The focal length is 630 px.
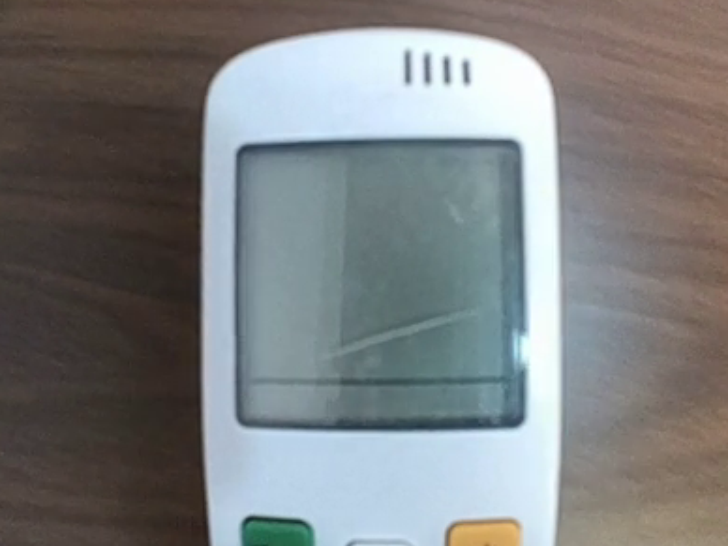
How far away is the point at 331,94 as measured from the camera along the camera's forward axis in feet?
0.257

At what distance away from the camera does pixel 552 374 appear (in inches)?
2.91

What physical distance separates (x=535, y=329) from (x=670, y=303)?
0.049 metres

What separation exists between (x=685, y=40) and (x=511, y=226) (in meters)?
0.069

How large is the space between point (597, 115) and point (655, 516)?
7.7 centimetres

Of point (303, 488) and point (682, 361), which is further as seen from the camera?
point (682, 361)

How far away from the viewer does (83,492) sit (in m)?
0.099

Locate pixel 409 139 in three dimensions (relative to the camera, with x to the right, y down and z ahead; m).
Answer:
(0.006, -0.017, 0.077)

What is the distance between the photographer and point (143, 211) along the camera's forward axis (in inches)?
3.96

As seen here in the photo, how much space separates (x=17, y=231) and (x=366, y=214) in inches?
2.54

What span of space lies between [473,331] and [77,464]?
0.073 m

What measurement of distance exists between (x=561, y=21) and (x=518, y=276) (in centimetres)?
5.9

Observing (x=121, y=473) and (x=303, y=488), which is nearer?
(x=303, y=488)

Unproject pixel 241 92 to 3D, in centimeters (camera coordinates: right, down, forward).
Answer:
(-1.6, -2.3, 7.9)

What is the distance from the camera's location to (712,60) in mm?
109

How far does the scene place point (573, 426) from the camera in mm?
106

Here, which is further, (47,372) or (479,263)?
(47,372)

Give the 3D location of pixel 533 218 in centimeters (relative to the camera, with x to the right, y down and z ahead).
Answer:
(2.1, -0.7, 7.5)

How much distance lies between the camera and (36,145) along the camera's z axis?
0.099 m

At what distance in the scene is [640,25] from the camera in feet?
0.353

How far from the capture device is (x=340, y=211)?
7.7 cm
